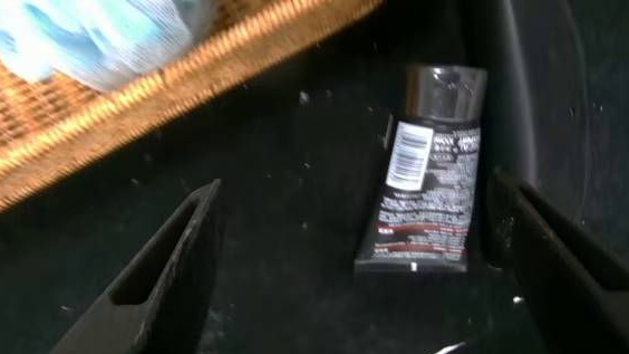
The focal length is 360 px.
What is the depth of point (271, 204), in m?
0.229
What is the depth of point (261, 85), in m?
0.218
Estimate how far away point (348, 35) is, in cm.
21.7
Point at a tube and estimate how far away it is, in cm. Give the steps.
Pixel: (431, 168)
Opposite edges: (388, 165), (476, 177)
Size in the image = √((476 − 388)² + (177 − 165)²) = 89 px
Physical size ≈ 5.0 cm
Distance = focal length × physical size / size in the image = 360 × 5.0 / 89 = 20.2 cm
